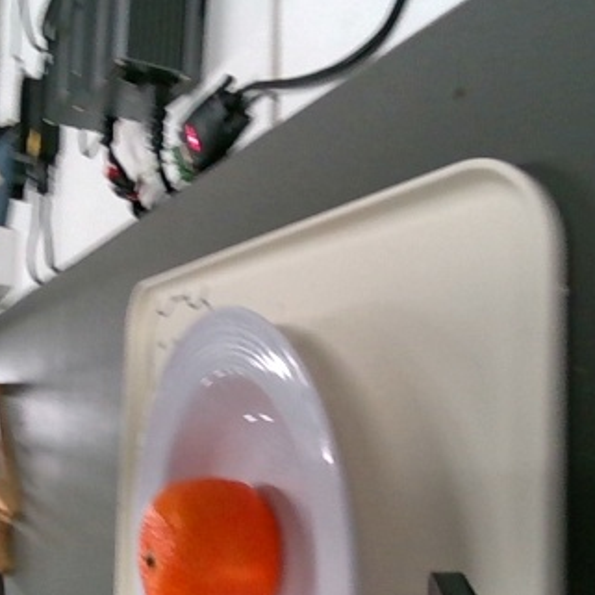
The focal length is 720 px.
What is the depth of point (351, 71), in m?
0.330
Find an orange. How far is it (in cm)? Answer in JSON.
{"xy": [210, 549], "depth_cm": 31.4}
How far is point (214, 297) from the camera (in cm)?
42.4
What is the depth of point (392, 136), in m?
0.287
